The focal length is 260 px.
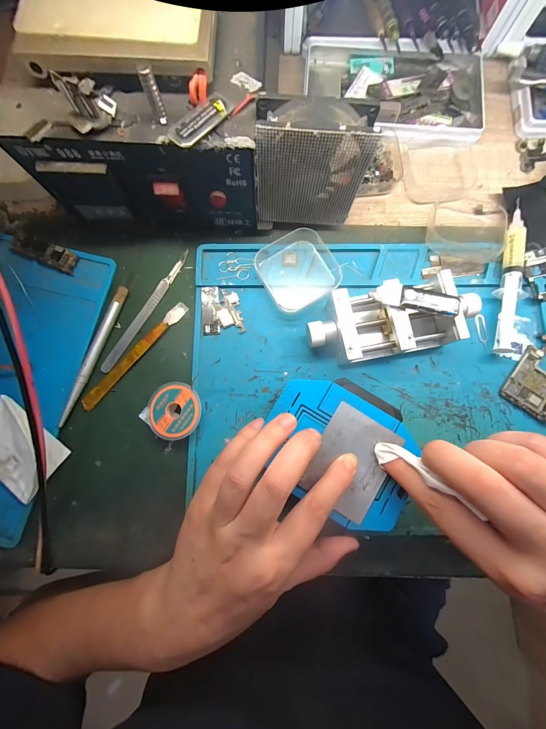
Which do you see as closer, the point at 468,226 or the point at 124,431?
the point at 124,431

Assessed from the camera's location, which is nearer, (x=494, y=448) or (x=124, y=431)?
(x=494, y=448)

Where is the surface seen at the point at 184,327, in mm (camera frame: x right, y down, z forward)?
(-78, -33, 230)

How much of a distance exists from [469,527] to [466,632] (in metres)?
1.254

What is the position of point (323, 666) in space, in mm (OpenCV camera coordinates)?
(46, 277, 238)

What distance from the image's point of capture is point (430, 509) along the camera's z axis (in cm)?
15.5

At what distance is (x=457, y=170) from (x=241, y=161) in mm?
229

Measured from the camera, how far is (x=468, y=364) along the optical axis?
0.749ft

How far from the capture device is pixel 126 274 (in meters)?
0.238

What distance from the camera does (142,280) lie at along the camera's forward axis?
23.7cm

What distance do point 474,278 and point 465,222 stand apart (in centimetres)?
6.1

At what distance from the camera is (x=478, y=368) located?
0.746 feet

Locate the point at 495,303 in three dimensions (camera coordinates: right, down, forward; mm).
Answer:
(198, -54, 230)

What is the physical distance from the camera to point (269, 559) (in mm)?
150

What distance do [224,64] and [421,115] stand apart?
210 mm

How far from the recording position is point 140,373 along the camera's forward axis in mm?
228

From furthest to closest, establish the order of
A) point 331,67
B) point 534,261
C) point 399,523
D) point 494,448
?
point 331,67, point 534,261, point 399,523, point 494,448

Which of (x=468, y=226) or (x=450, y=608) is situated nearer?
(x=468, y=226)

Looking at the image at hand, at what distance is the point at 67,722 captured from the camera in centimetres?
18.4

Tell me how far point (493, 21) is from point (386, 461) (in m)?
0.427

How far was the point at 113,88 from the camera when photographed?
0.531ft

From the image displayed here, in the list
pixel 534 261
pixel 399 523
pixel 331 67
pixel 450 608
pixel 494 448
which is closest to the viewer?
pixel 494 448

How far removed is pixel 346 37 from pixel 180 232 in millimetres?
266
